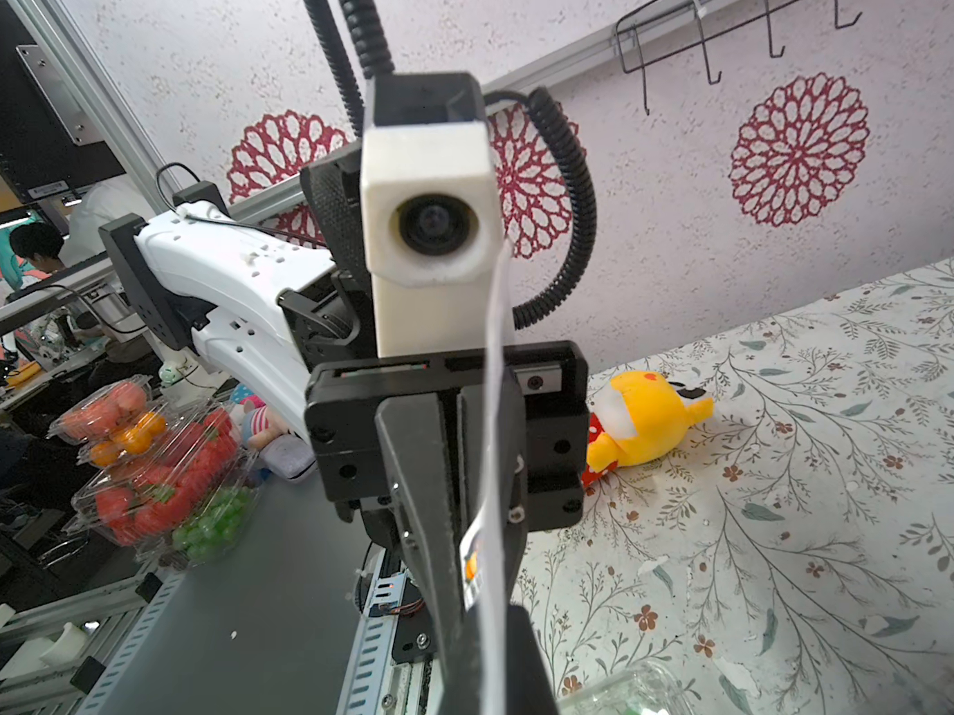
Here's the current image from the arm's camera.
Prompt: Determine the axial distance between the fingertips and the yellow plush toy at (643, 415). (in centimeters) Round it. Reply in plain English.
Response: The fingertips would draw even with the yellow plush toy at (643, 415) after a forward move of 33 centimeters.

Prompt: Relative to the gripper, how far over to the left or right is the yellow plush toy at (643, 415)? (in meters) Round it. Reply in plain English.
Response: To line the gripper up with the yellow plush toy at (643, 415), it needs to move 0.14 meters to the right.

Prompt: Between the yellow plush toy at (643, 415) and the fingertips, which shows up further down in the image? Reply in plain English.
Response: In the image, the fingertips appear further down.

